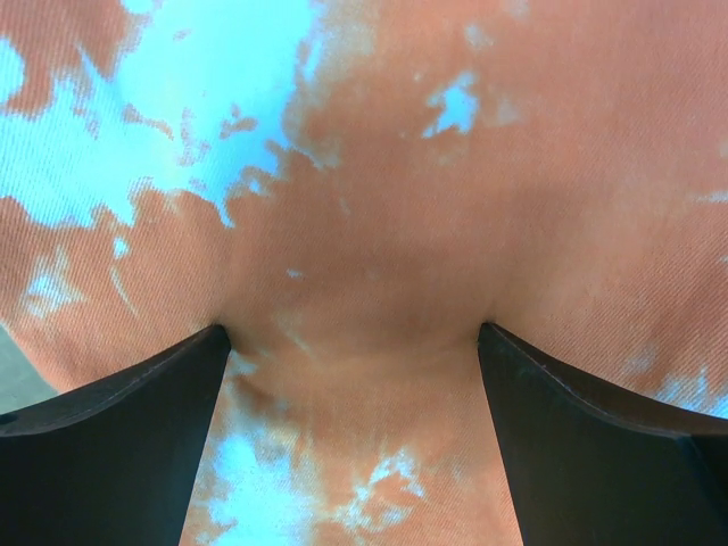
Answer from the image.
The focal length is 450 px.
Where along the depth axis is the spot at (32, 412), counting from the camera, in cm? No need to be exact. Approx. 8 centimeters.
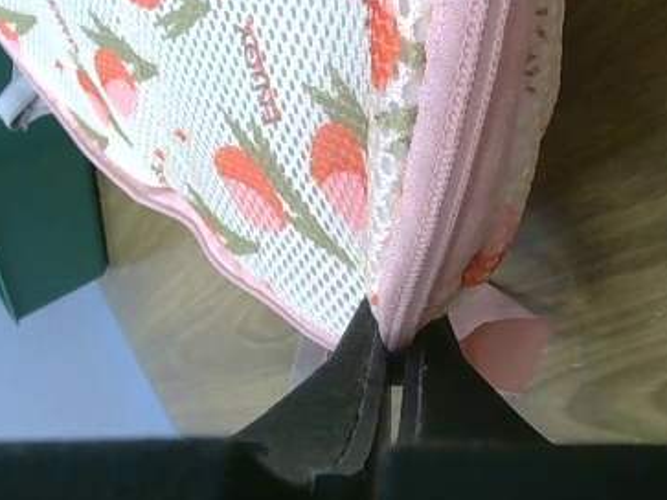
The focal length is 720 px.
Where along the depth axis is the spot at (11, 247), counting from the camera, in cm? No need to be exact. Approx. 55 centimeters.
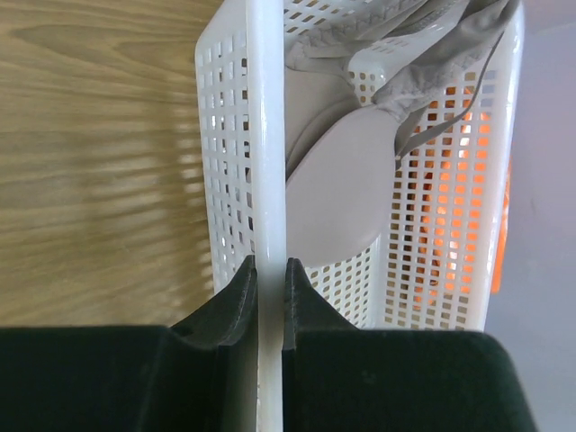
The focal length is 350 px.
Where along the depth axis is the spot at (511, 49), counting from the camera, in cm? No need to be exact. Approx. 24 centimeters.
